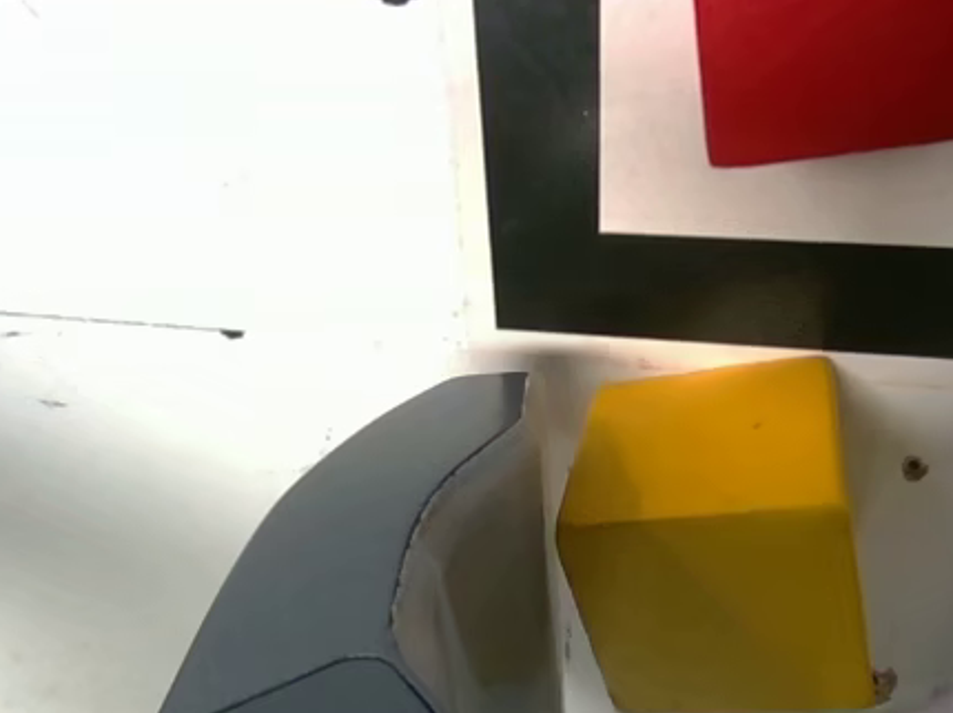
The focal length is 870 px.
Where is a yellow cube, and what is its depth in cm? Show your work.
Location: (708, 559)
Edges: (564, 564), (853, 530)
Span in the image = √((853 - 564)² + (564 - 530)²) = 291 px
True span ≈ 3.8 cm
Distance from the camera = focal length · true span / span in the image = 870 · 3.8 / 291 = 11.4 cm
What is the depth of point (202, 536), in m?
0.20
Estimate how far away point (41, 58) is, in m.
0.14
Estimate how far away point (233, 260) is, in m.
0.15
